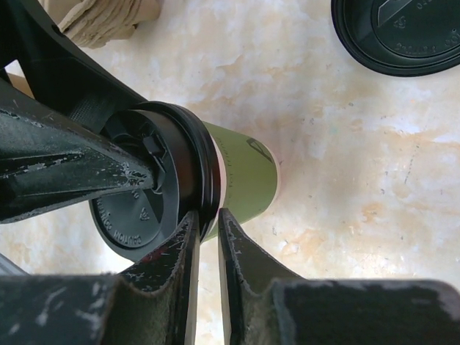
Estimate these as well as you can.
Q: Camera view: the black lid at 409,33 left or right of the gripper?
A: right
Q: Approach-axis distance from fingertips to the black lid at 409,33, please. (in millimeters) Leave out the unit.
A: 97
